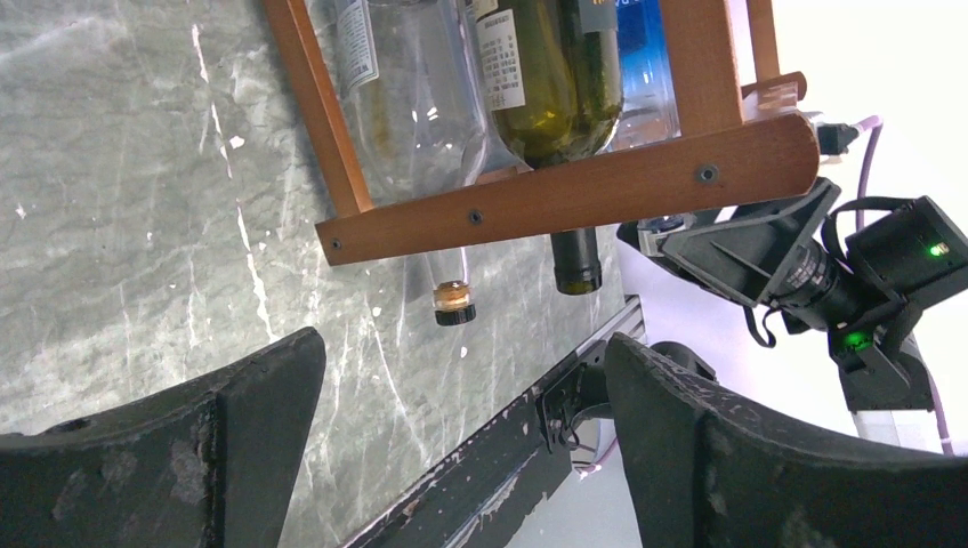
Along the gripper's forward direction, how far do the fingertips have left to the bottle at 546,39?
Depth-wise, along the approach, the bottle at 546,39 lies in front of the fingers by 16.3 cm.
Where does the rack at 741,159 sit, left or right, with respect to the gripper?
The side of the gripper that the rack at 741,159 is on is the right.
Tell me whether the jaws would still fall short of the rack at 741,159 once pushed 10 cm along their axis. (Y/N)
N
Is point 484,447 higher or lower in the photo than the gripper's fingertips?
In the photo, point 484,447 appears lower than the gripper's fingertips.
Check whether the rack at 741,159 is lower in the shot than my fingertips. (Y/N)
N.
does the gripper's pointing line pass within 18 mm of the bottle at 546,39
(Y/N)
N
